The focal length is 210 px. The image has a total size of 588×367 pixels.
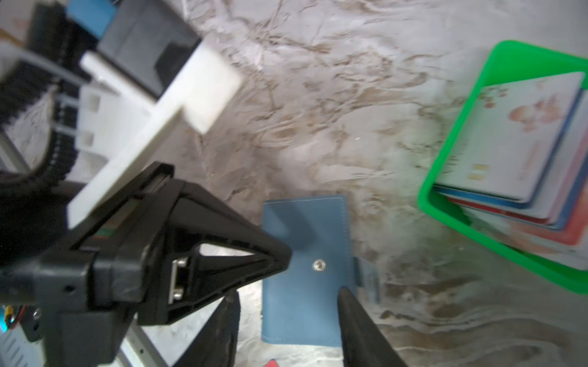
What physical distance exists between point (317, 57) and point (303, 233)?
17.8 cm

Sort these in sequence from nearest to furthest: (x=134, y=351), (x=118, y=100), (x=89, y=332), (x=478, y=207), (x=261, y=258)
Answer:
1. (x=89, y=332)
2. (x=118, y=100)
3. (x=261, y=258)
4. (x=478, y=207)
5. (x=134, y=351)

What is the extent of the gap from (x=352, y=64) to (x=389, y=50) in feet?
0.124

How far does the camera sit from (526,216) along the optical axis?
0.127 m

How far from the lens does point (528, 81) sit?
146 mm

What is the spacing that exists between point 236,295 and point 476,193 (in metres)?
0.166

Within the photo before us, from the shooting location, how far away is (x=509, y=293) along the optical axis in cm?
14.7

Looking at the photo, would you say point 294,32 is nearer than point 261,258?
No

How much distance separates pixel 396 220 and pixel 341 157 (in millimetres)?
70

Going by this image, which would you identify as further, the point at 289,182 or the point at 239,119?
the point at 239,119

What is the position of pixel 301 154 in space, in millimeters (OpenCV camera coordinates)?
(12, -26, 207)

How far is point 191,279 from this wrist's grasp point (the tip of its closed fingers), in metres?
0.055

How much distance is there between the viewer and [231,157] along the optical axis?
225 mm

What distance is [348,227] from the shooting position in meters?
0.166

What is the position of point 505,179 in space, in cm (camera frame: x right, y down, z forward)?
(13.8, -0.2, 13.1)

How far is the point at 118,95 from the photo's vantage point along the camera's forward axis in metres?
0.088

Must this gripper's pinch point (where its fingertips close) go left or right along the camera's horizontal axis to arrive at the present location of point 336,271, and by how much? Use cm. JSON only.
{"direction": "right", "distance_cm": 3.5}

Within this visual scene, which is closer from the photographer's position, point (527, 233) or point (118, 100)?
point (118, 100)

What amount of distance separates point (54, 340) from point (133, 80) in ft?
0.278

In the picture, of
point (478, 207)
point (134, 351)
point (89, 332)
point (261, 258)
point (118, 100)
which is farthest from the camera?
point (134, 351)

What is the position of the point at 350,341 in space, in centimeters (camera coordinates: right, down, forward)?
(2.3, 5.7, 7.9)

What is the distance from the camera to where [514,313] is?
5.68 inches

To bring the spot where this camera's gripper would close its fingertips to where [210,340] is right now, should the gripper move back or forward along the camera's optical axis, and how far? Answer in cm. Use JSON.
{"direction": "back", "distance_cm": 3.0}

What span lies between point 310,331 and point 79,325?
135mm

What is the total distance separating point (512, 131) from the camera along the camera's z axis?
140mm

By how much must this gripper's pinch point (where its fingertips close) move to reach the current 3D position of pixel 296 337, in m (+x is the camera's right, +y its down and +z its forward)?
(0.004, 0.058, 0.059)

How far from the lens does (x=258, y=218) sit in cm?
20.3
